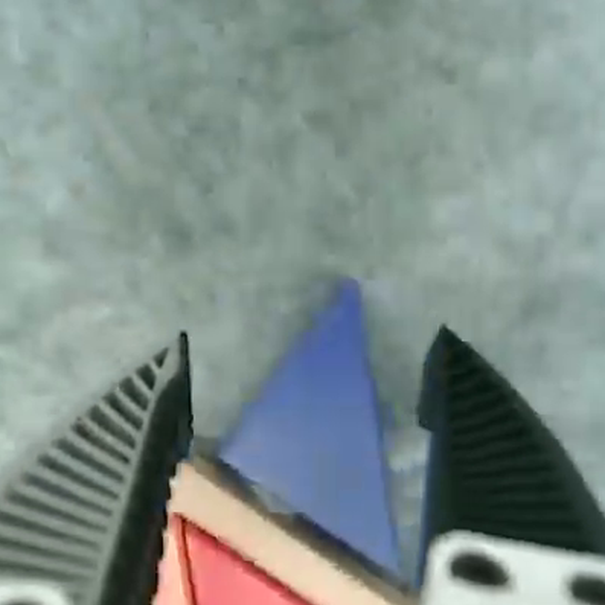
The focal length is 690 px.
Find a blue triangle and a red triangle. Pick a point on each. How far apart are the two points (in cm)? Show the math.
Blue triangle: pixel (305, 442), depth ~ 14.7 cm
Red triangle: pixel (238, 599), depth ~ 14.6 cm
Difference in the image plane ~ 3.6 cm
Depth difference = 14.7 - 14.6 = 0.1 cm
Straight-line distance = sqrt(difference in the image plane**2 + depth difference**2) = sqrt(3.6**2 + 0.1**2) = 3.6 cm
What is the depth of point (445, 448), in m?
0.096
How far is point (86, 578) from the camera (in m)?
0.076
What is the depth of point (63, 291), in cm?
14.7
